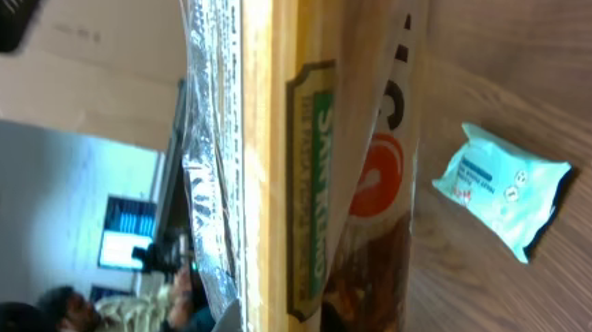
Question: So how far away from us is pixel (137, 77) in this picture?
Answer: about 82.1 centimetres

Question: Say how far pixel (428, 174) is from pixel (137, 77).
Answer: about 57.6 centimetres

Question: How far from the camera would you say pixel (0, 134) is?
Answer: about 307.1 centimetres

